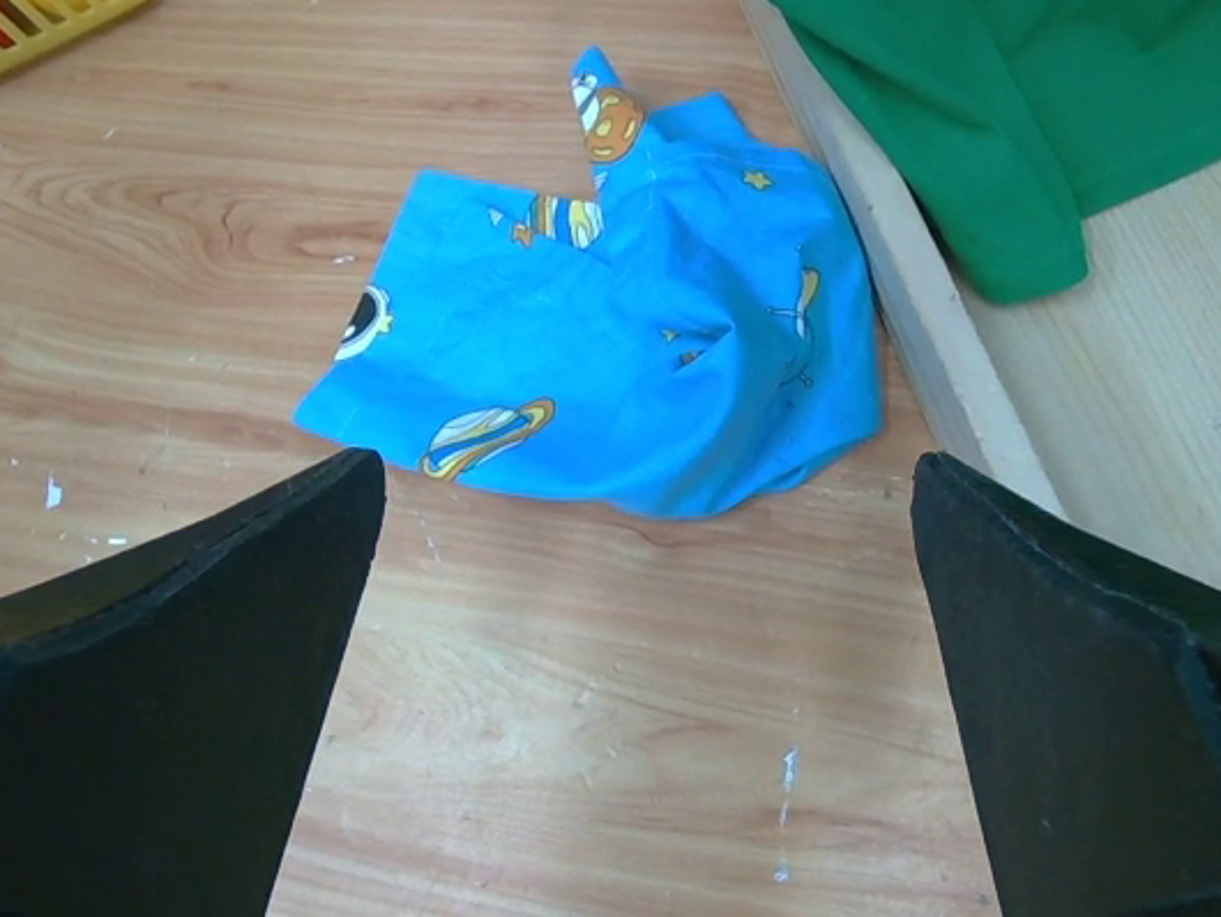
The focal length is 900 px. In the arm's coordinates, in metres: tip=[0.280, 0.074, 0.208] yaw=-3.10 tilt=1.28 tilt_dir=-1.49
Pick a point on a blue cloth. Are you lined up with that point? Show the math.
Blue cloth: pixel (706, 238)
Going straight down, the gripper lands at: (730, 625)
Error right in the image: about -0.003 m
Error up in the image: about 0.131 m
Image right, in the arm's axes = (cos(yaw), sin(yaw)) = (cos(-3.10), sin(-3.10)) = (-0.999, -0.042)
Image up, in the arm's axes = (-sin(yaw), cos(yaw)) = (0.042, -0.999)
Move = error right * image right + error up * image up = -0.003 * (-0.999, -0.042) + 0.131 * (0.042, -0.999) = (0.008, -0.131) m
New position = tip + move = (0.280, 0.074) + (0.008, -0.131) = (0.288, -0.057) m
Length of the move = sqrt(0.008^2 + (-0.131)^2) = 0.131 m
Lined up (within 0.02 m)? 0.131 >= 0.02, so no
